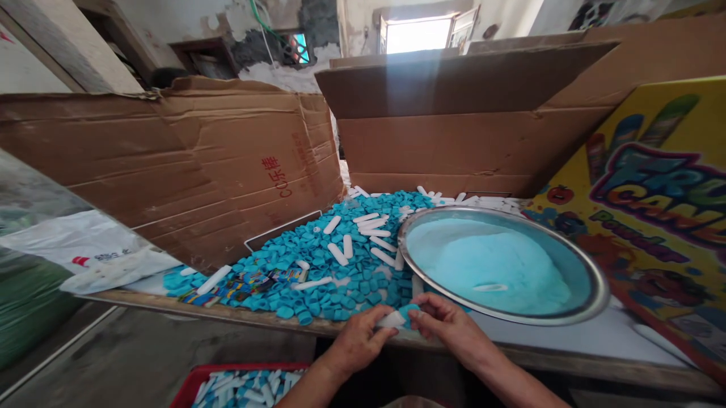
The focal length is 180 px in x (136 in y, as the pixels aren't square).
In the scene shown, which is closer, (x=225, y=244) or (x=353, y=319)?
(x=353, y=319)

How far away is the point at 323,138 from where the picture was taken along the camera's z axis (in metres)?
0.534

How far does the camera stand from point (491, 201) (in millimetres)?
666

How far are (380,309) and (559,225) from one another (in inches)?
23.40

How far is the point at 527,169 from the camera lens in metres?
0.582

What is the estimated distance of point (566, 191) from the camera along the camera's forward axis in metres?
0.477

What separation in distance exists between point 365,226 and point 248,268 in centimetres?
33.8

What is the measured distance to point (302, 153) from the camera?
45.0cm

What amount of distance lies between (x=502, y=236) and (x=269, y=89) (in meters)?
0.653

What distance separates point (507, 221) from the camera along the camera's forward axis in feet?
1.656

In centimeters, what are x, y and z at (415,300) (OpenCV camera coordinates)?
(9.5, 20.7, 28.9)

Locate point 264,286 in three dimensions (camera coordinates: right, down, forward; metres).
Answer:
(-0.213, 0.250, 0.409)

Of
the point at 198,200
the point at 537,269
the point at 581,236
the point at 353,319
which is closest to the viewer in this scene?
the point at 353,319

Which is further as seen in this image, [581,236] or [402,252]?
[581,236]

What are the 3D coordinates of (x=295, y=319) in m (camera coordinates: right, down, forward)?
(-0.123, 0.308, 0.359)

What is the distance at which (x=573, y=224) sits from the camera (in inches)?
18.41

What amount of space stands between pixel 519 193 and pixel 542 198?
0.118 metres

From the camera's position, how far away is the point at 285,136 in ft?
1.311

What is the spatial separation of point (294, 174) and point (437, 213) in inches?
17.43

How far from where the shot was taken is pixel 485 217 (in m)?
0.533

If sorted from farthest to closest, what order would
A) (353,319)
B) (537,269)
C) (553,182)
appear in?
(553,182)
(537,269)
(353,319)

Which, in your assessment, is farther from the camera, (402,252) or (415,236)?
(415,236)

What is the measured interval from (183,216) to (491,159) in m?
0.805
